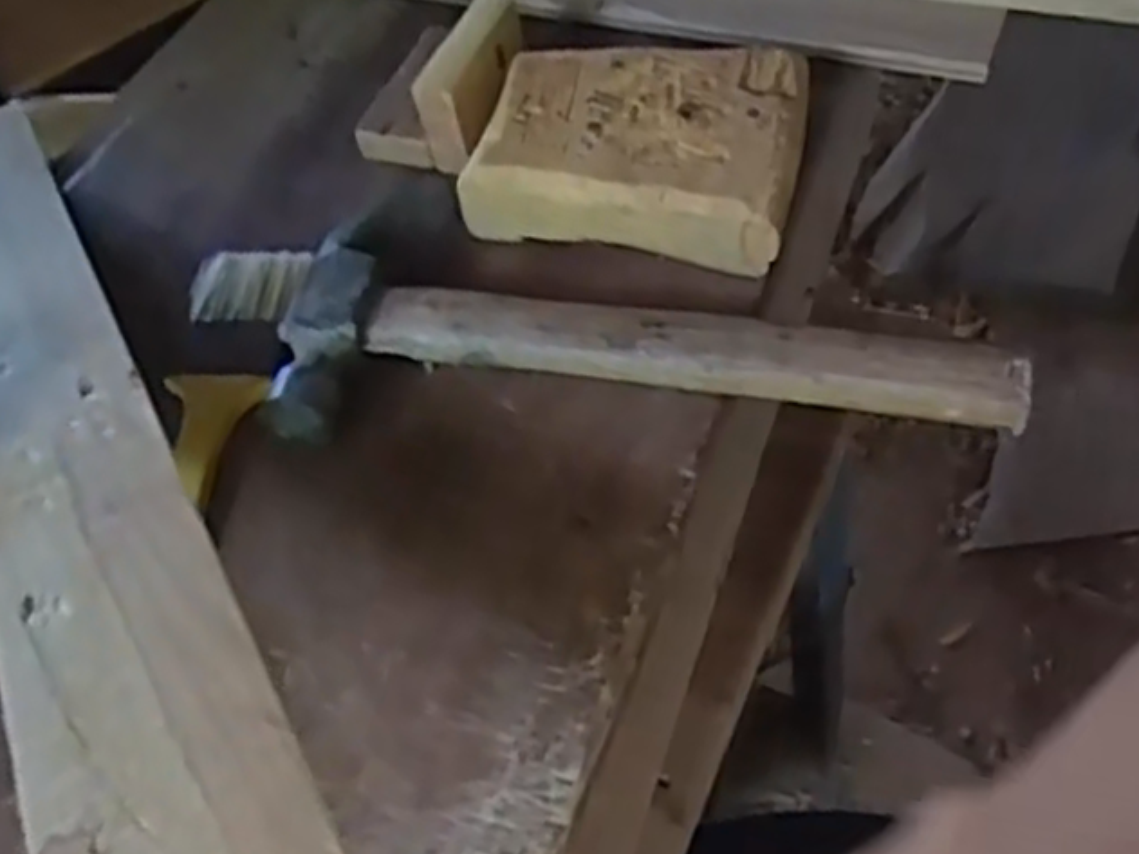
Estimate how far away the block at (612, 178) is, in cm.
51.1
